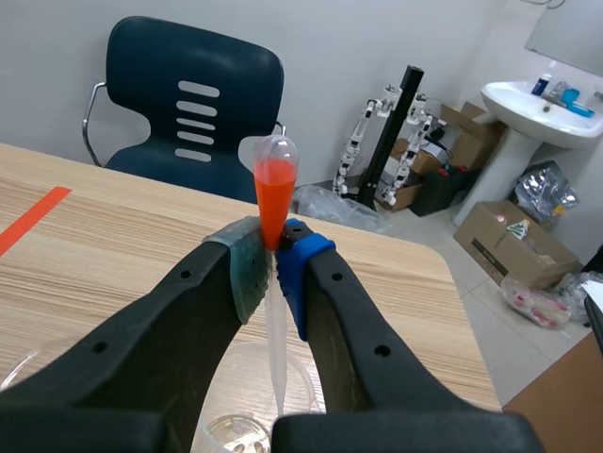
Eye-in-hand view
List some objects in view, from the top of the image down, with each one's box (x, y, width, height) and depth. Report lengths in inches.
1. mirror: [526, 0, 77, 76], 68.6 in
2. dark blue chair: [83, 17, 201, 186], 39.4 in
3. blue bottle: [531, 60, 26, 36], 72.3 in
4. white sink: [481, 82, 122, 66], 67.6 in
5. cardboard box: [441, 103, 66, 68], 78.1 in
6. cardboard box: [385, 139, 57, 37], 76.5 in
7. clear plastic bag: [514, 160, 65, 64], 71.8 in
8. cardboard box: [376, 184, 47, 28], 77.5 in
9. clear plastic bag: [293, 185, 98, 49], 65.5 in
10. red tape strip: [0, 187, 72, 70], 15.0 in
11. cardboard box: [454, 201, 125, 88], 60.2 in
12. clear plastic bag: [556, 272, 47, 52], 64.0 in
13. clear plastic bag: [501, 277, 70, 51], 60.6 in
14. clear plastic cup: [0, 337, 322, 116], 12.1 in

